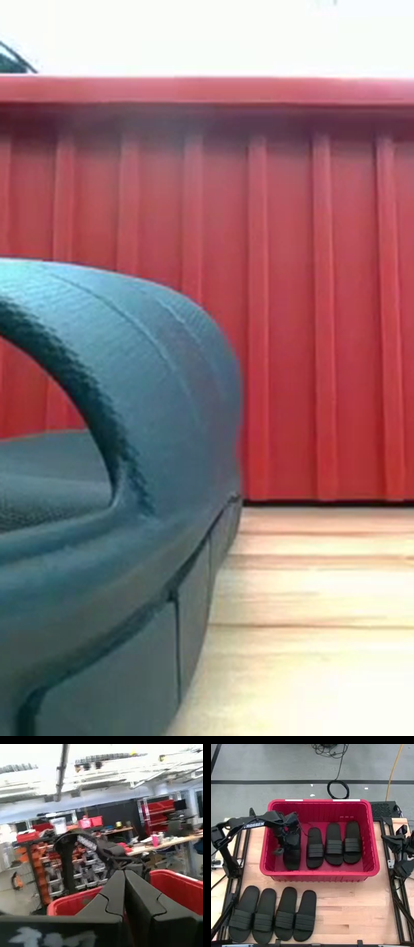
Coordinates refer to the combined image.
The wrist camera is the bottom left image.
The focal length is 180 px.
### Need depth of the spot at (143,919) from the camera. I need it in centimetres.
~6.8cm

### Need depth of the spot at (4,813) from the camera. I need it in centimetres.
~456.4cm

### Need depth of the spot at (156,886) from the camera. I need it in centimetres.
~66.1cm

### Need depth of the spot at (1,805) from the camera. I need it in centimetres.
~454.1cm

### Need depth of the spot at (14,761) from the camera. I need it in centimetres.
~322.8cm

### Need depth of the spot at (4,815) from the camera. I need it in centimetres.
~456.7cm

